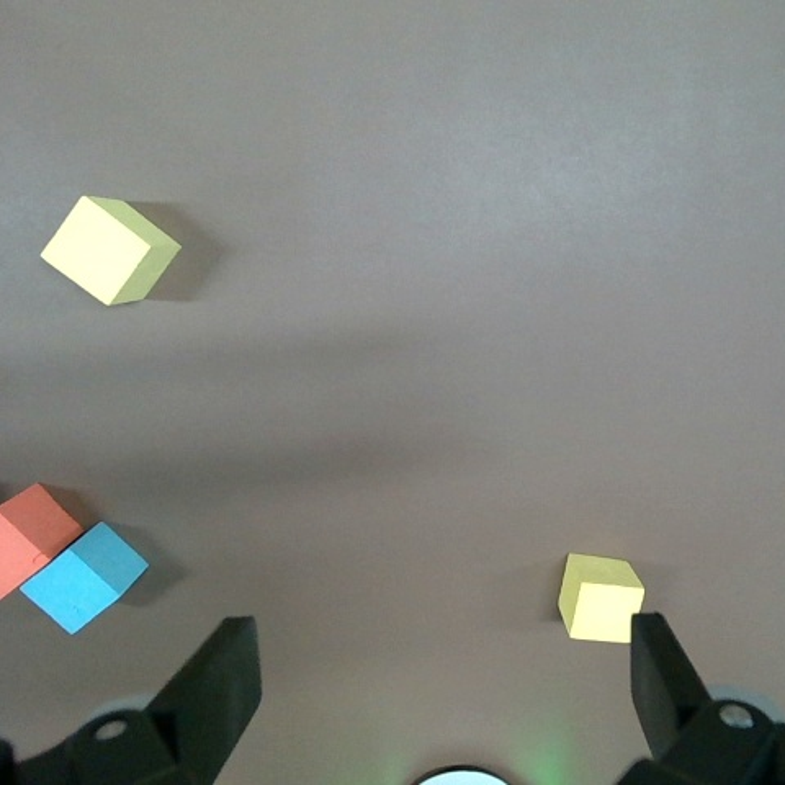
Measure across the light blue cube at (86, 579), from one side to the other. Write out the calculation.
Real span ~ 6.0 cm
Opposite edges: (62, 551), (108, 605)
Apparent span = sqrt((108 - 62)**2 + (605 - 551)**2) = 71 px
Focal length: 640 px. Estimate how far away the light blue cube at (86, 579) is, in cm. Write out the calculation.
Depth = focal length * real span / apparent span = 640 * 6.0 / 71 = 54.1 cm
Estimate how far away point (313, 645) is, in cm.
64.1
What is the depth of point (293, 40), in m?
0.51
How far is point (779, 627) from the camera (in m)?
0.68
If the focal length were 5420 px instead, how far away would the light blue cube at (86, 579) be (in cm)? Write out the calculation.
Depth = focal length * real span / apparent span = 5420 * 6.0 / 71 = 458.0 cm
